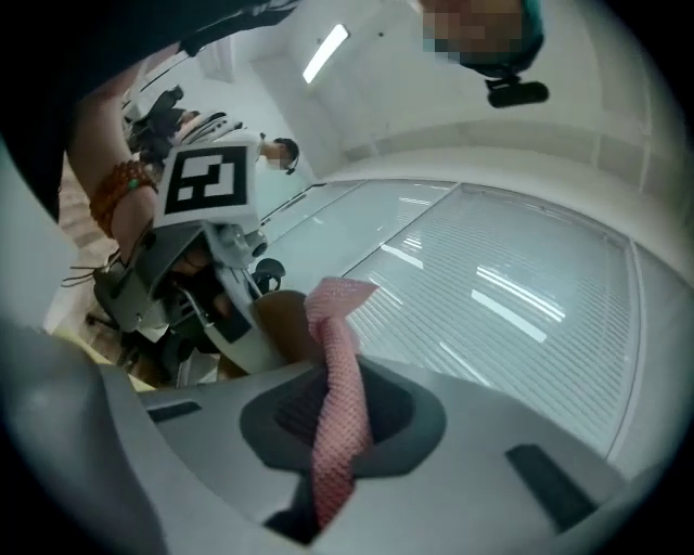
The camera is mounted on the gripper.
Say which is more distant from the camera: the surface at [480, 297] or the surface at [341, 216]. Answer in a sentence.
The surface at [341, 216] is further.

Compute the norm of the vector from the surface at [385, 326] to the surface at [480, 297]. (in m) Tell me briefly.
roughly 0.317 meters

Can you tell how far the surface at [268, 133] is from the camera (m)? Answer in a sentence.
The surface at [268, 133] sits about 2.141 meters away.

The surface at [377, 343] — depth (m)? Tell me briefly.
Roughly 0.471 meters.

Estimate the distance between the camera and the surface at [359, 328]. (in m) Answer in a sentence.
It's 0.529 meters away.

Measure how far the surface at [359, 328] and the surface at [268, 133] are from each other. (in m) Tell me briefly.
3.385 meters or so.

